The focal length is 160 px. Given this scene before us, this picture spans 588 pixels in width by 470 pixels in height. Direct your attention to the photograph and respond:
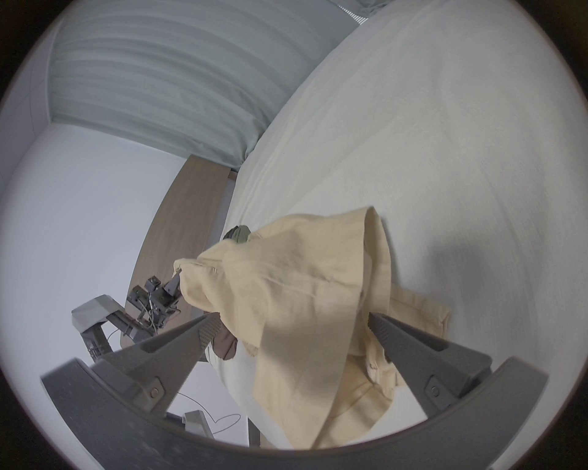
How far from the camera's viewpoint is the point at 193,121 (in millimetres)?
916

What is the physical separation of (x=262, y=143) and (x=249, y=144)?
12.94 inches

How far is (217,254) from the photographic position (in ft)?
0.91

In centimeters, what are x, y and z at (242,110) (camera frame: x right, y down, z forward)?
(-35.3, -86.2, 89.3)

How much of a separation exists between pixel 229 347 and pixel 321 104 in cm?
73.7

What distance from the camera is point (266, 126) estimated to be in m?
1.03

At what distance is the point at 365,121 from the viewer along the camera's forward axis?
210 mm

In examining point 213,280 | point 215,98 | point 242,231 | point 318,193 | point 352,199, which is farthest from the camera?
point 215,98

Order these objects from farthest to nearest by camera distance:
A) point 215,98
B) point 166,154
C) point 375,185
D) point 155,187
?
point 166,154
point 155,187
point 215,98
point 375,185

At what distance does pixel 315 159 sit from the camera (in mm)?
305

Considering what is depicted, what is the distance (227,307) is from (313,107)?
57.1 cm

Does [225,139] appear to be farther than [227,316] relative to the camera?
Yes

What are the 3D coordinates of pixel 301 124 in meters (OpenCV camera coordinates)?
(0.026, -0.355, 0.445)

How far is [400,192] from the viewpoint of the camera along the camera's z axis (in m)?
0.14

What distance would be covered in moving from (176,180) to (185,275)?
3.670 feet

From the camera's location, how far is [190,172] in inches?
43.21

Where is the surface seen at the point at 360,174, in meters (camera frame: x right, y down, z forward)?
(0.089, -0.081, 0.196)

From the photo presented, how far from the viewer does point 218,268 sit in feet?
0.82

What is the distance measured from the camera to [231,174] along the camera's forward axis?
4.379ft

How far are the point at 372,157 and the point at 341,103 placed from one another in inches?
8.59

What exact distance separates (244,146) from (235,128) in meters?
0.17

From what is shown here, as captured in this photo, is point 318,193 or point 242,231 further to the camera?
point 242,231
